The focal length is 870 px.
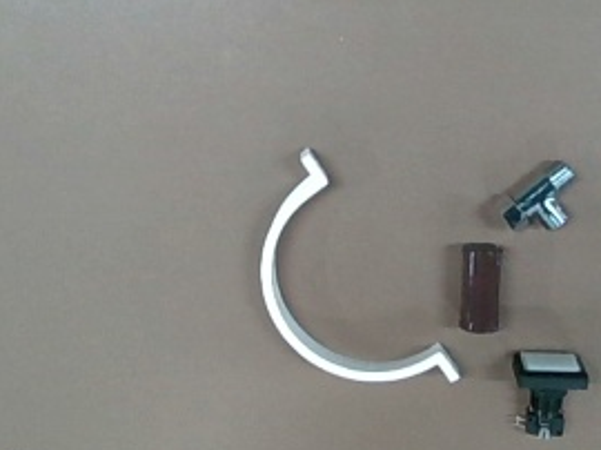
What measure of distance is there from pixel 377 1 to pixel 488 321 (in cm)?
24.3

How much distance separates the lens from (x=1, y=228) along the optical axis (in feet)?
2.163

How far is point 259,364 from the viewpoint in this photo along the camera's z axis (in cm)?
66.2

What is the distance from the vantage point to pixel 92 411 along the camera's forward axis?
68.2 cm

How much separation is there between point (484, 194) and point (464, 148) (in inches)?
1.47

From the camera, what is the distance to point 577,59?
23.54 inches

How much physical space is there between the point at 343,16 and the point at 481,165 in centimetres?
14.6

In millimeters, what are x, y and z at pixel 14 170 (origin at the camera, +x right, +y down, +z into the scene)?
(-210, -41, 650)

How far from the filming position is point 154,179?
2.105 feet

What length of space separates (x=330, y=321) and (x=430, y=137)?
0.515 ft

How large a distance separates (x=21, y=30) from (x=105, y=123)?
8.9cm

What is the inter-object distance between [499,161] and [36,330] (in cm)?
37.0

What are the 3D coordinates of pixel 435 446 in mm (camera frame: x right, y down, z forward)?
(104, 169, 663)

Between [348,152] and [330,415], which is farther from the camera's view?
[330,415]

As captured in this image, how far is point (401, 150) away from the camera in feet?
2.039

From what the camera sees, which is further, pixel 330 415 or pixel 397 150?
pixel 330 415

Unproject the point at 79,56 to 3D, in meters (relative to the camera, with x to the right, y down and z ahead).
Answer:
(-0.159, -0.122, 0.629)

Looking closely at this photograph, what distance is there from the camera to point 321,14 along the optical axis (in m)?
0.608

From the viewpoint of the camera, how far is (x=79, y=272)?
660mm

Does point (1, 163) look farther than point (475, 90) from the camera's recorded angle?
Yes

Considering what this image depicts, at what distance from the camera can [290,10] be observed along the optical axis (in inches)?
23.98
